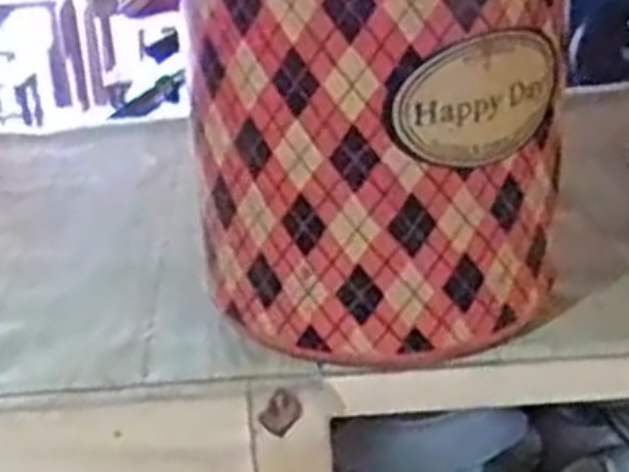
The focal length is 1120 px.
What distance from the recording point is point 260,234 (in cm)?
75.7

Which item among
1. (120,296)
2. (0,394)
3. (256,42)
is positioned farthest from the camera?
(120,296)

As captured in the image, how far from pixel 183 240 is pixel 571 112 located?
441 mm

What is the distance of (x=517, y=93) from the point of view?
72.1 centimetres

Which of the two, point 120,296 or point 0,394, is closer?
point 0,394

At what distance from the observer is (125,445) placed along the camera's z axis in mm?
780

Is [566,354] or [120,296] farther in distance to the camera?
[120,296]

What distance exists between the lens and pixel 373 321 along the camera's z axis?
75.3 cm

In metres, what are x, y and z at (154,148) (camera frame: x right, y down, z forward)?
(-0.169, -0.093, 1.181)

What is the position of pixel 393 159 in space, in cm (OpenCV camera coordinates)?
(4.9, -4.8, 70.5)

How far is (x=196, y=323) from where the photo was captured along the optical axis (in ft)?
2.780

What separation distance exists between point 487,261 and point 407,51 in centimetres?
16.6

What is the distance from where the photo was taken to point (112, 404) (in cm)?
76.8

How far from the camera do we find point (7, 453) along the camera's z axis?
0.783 metres

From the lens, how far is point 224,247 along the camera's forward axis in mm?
790

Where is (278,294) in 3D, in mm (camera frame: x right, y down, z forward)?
(-25, 40, 768)

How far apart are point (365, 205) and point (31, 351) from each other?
27.9 cm

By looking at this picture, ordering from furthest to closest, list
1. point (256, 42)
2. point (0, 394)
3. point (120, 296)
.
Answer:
1. point (120, 296)
2. point (0, 394)
3. point (256, 42)

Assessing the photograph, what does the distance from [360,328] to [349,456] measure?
1.197 feet

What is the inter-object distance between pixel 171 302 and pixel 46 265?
5.19 inches

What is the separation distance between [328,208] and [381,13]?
13.4cm

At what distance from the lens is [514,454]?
1.124 m
